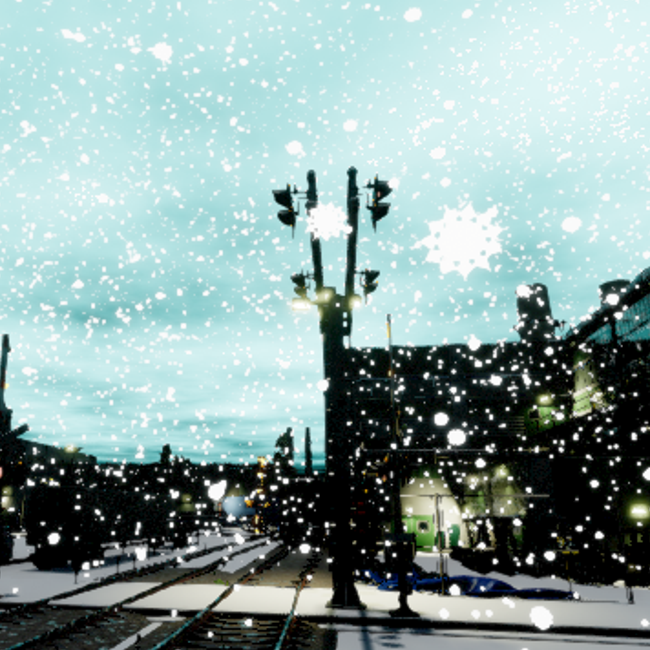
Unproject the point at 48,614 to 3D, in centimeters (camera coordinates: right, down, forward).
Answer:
(-691, 727, 1340)

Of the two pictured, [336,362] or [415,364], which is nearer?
[336,362]

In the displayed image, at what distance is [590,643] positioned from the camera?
1358 cm

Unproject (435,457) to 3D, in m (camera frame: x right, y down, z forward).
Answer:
(7.48, 9.55, 42.82)

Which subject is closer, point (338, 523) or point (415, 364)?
point (338, 523)

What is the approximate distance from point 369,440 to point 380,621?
3067cm

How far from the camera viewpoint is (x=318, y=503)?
43.2 m

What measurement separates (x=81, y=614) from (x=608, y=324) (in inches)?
1372

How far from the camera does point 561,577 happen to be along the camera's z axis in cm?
2620

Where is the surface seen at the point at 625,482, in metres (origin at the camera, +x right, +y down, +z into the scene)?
(13.06, 7.17, 28.21)

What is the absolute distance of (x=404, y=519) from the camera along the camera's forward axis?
4288cm

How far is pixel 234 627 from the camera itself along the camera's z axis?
42.4ft

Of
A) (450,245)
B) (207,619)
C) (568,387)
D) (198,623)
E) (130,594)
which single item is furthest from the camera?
(568,387)

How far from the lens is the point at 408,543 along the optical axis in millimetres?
15340

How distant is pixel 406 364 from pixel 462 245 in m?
45.5

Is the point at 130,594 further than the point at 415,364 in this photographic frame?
No

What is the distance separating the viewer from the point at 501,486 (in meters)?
33.5

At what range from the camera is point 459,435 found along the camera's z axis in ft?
20.2

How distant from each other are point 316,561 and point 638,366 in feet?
69.3

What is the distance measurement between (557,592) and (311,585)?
775cm

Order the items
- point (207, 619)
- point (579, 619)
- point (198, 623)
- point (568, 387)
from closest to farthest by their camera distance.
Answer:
point (198, 623) → point (207, 619) → point (579, 619) → point (568, 387)

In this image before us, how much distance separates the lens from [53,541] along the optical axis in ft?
23.4

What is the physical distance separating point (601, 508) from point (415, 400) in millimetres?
18686
